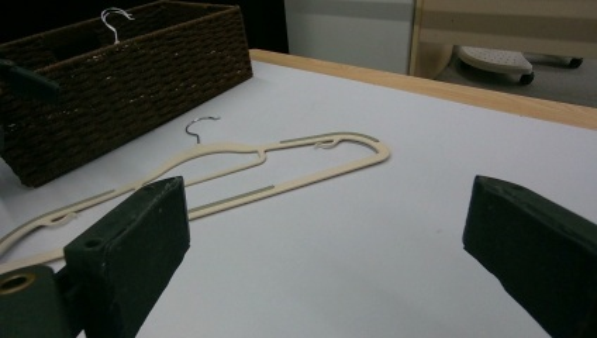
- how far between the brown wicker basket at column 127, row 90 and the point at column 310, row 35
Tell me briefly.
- Around 137.9 cm, point to point.
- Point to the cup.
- This photo doesn't show any cup.
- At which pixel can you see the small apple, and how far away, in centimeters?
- This photo doesn't show any small apple.
